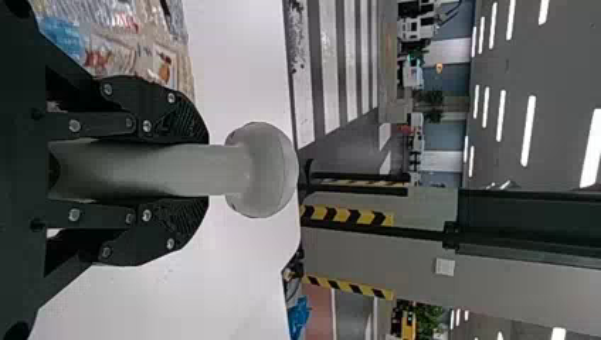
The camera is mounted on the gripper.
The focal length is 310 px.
[request] How far is the snack bag at pixel column 135, row 41 from where the picture was taken? Round it.
[reply] I'd estimate 25 centimeters.
[request] Depth to pixel column 296, row 71, please. Round it.
[reply] 251 centimeters or so.
[request] Depth estimate for pixel column 525, row 46, please. Round it.
[reply] It's 583 centimeters away.
[request] Is pixel column 468, row 204 farther from the camera than pixel column 455, row 148? Yes or no?
[reply] No
[request] Depth of pixel column 305, row 75 from the viewer? Round it.
[reply] Estimated at 269 centimeters.
[request] Estimate depth: pixel column 194, row 26. Round it.
[reply] About 38 centimeters from the camera.
[request] Distance of pixel column 583, row 237 from the lens? Round it.
[reply] About 127 centimeters.
